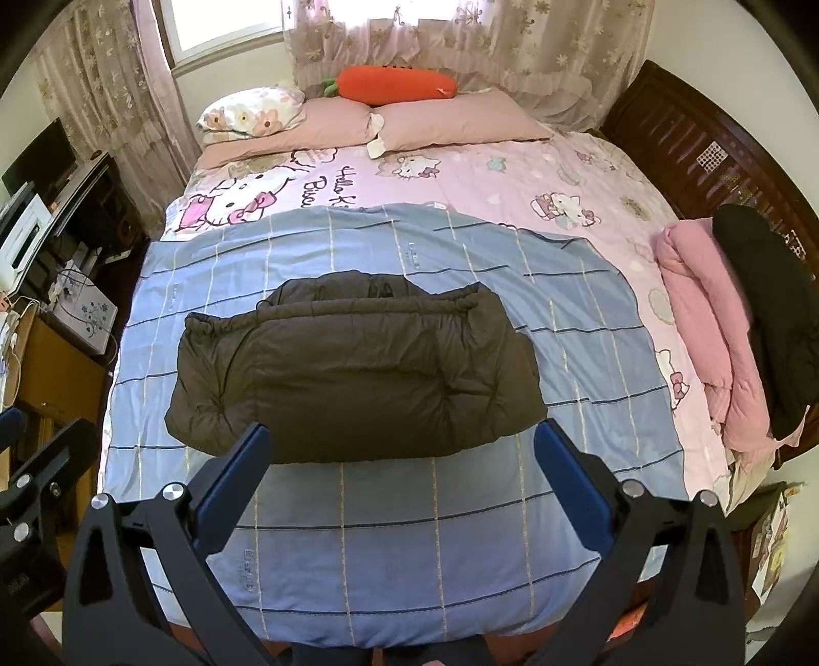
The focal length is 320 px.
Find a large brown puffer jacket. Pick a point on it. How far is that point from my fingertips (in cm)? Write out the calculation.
Where the fingertips would meet: at (408, 422), depth ≈ 12.9 cm
Large brown puffer jacket: at (353, 366), depth ≈ 42.6 cm
Forward = object depth − fingertip depth = 42.6 − 12.9 = 29.7 cm
Right of the fingertips ≈ -7.2 cm
Down from the fingertips ≈ 0.6 cm
Distance = √(forward² + right² + down²) = √(29.7² + (-7.2)² + 0.6²) = 30.6 cm
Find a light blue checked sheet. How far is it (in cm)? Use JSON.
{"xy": [385, 551], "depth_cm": 40.9}
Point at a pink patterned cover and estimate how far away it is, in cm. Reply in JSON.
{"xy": [569, 183], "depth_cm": 84.6}
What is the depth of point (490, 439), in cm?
44.1
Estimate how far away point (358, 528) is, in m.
0.43
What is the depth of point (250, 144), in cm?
83.8
